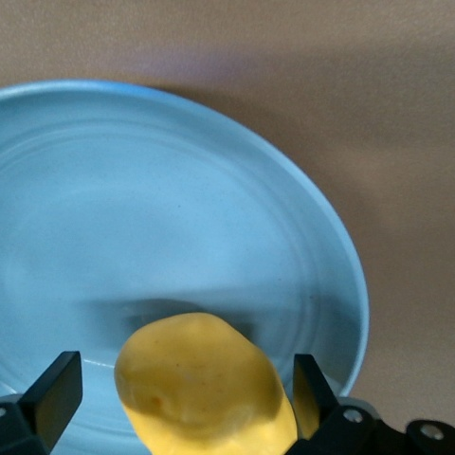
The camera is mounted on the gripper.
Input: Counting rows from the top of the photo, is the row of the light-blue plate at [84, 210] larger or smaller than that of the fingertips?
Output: The row number is smaller for the light-blue plate at [84, 210].
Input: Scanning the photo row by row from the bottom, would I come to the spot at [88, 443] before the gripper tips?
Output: Yes.
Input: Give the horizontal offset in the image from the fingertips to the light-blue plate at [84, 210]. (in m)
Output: Measured left/right from the fingertips, the light-blue plate at [84, 210] sits 0.043 m to the left.
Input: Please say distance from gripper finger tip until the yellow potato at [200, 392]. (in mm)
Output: The gap from the gripper tips to the yellow potato at [200, 392] is around 30 mm.
